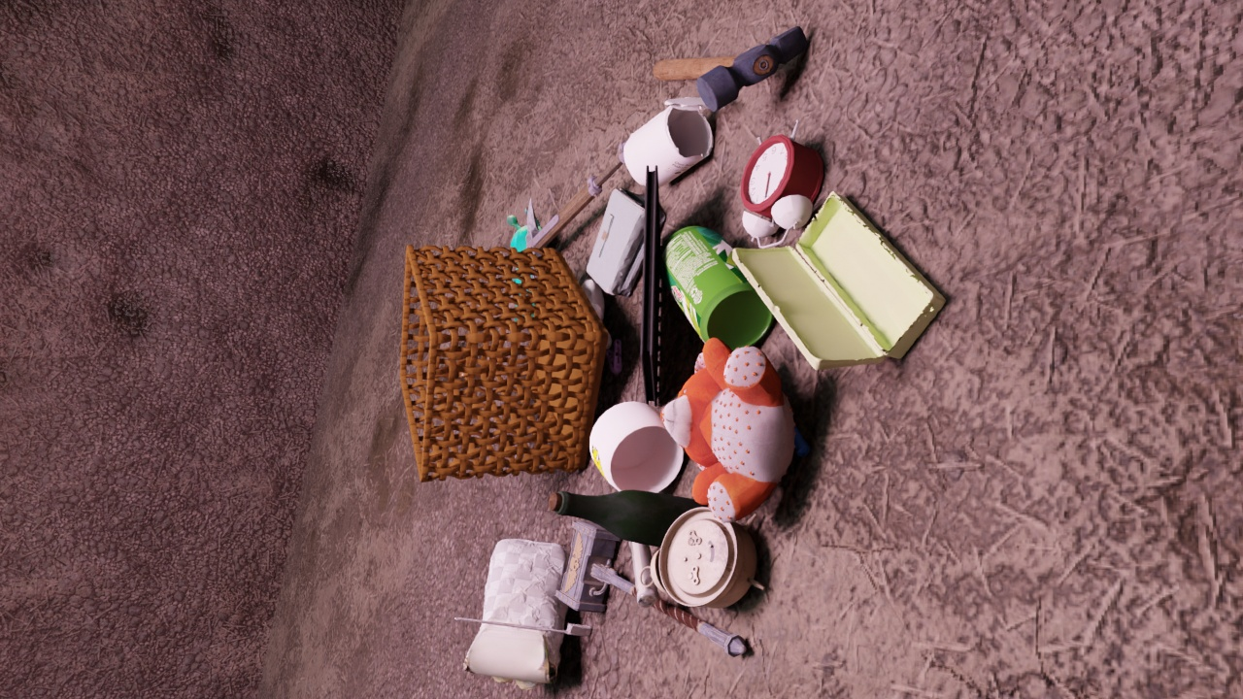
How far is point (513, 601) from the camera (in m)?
1.06
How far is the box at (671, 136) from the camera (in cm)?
109.3
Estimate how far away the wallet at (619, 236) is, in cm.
119.5
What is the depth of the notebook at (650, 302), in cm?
103.0
